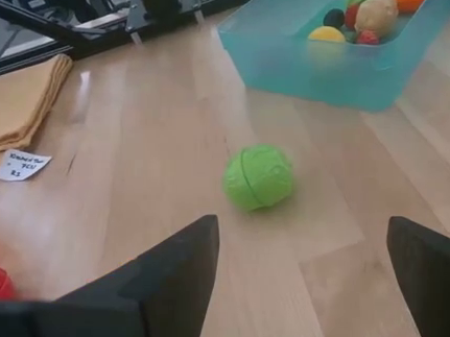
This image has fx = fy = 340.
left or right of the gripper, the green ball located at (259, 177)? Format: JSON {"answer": "left"}
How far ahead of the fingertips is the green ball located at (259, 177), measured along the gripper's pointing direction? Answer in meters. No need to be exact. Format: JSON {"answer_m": 0.13}
